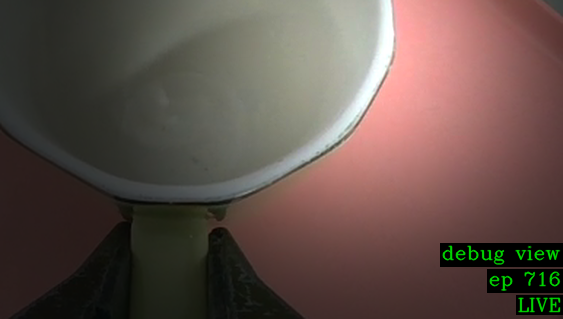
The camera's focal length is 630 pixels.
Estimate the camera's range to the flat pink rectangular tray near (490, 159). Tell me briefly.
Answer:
It's about 24.7 centimeters away.
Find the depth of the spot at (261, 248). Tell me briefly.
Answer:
22.2 centimeters or so.
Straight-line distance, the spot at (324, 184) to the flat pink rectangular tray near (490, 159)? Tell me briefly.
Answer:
Roughly 6.5 centimeters in a straight line.
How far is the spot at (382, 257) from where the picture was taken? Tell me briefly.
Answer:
23.0 centimeters, roughly.
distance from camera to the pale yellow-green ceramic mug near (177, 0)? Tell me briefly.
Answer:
It's about 16.0 centimeters away.
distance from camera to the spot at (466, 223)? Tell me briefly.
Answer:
Roughly 23.9 centimeters.
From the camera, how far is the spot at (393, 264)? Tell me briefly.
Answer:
It's about 23.0 centimeters away.
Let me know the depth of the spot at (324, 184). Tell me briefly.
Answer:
It's 23.2 centimeters away.
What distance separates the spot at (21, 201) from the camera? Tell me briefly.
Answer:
It's roughly 20.8 centimeters from the lens.
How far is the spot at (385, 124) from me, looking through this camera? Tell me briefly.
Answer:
Somewhere near 24.2 centimeters.
